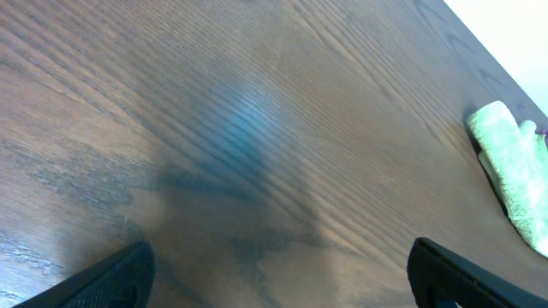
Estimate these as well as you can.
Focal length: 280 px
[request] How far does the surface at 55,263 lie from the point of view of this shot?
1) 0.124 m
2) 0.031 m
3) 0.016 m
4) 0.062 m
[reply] 1)
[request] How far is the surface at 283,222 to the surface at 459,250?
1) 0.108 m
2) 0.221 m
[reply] 2)
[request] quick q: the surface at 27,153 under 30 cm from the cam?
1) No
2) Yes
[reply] 2)
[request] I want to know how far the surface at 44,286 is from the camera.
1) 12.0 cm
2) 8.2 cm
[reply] 1)
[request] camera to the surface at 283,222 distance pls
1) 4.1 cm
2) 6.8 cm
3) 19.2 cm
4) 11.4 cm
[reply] 3)
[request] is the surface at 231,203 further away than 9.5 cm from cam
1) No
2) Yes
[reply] 2)
